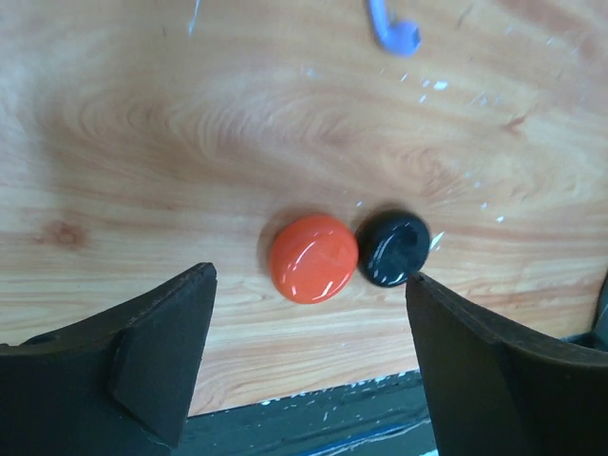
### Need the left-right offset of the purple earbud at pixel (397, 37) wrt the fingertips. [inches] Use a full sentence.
The left-right offset of the purple earbud at pixel (397, 37) with respect to the end effector is 1.6 in to the right.

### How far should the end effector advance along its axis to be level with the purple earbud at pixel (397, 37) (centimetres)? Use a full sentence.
The along-axis distance from the fingertips to the purple earbud at pixel (397, 37) works out to 9.8 cm.

